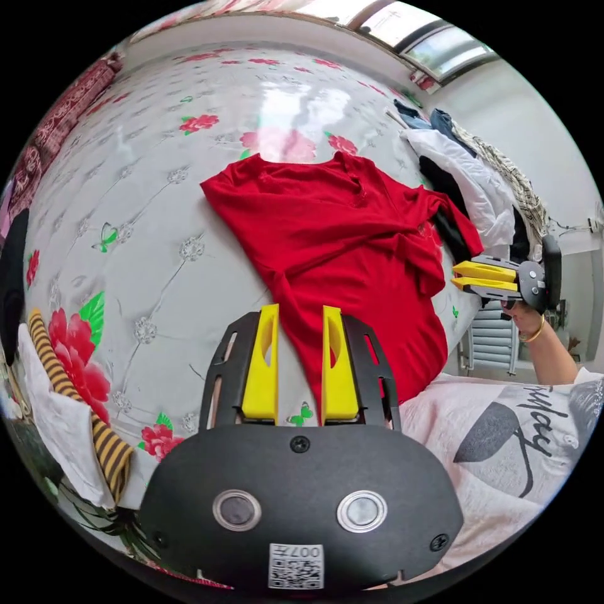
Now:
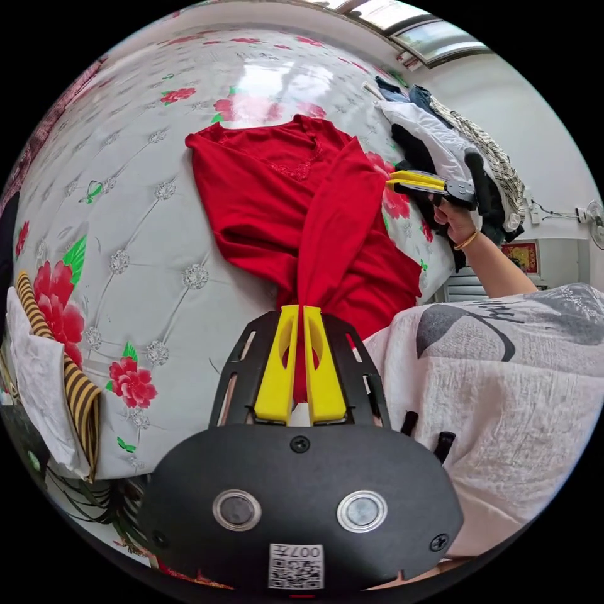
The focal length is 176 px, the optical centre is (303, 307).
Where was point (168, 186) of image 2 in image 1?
[196, 244]
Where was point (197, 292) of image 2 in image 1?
hidden
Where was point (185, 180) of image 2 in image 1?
[215, 237]
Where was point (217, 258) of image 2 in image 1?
hidden
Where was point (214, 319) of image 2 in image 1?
hidden
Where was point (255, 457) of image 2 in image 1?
on the gripper
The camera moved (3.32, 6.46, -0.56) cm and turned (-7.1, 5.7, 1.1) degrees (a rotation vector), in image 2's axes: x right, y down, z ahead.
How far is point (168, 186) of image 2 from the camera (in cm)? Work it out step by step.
Match in image 1: (196, 244)
Lens distortion: too large to triangulate
Estimated depth ≈ 15.5 cm
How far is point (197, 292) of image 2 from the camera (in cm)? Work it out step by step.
Match in image 1: hidden, so can't triangulate
Estimated depth ≈ 18.4 cm
